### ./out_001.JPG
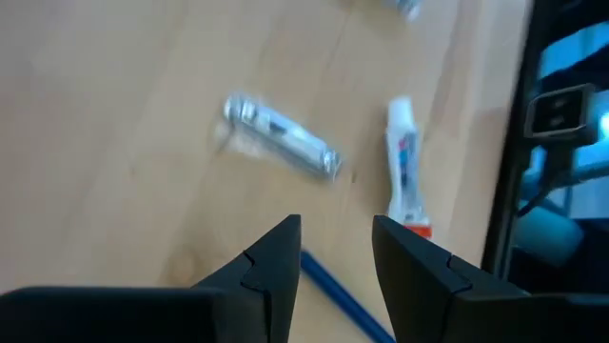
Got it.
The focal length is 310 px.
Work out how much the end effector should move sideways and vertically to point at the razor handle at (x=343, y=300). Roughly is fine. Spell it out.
one centimetre right, eight centimetres down
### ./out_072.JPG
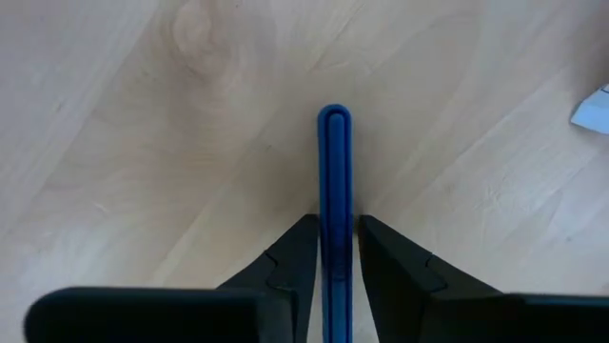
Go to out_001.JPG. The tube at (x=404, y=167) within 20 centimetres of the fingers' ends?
yes
